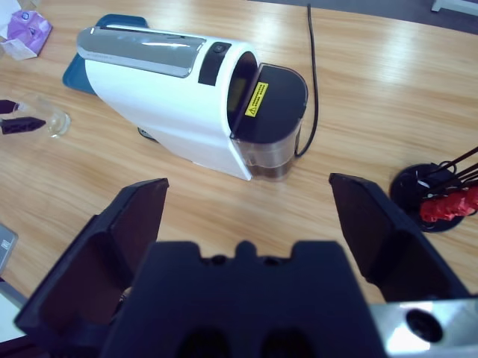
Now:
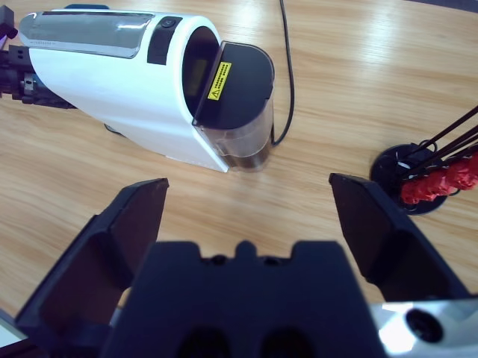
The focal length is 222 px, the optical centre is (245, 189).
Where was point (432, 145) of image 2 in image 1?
[452, 167]
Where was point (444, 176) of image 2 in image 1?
[464, 197]
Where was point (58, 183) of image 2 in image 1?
[90, 181]
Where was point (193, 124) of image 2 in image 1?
[231, 137]
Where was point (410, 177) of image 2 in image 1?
[429, 195]
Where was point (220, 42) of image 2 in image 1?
[259, 64]
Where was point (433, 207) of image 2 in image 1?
[450, 226]
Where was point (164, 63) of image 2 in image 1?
[214, 84]
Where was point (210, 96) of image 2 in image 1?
[247, 113]
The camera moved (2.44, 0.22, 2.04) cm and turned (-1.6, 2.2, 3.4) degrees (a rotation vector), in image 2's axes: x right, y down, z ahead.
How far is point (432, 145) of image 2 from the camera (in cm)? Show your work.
Match in image 1: (452, 167)
Lens distortion: small
Corrected for the turn = (452, 167) rotated by (1.6, -2.2, -3.4) degrees = (436, 150)
Shift in y = 150 - 145 = 5 px, too small to triangulate
Depth by eye: about 34.4 cm
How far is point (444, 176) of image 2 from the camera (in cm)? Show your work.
Match in image 1: (464, 197)
Lens distortion: too large to triangulate
Depth by eye: about 23.0 cm
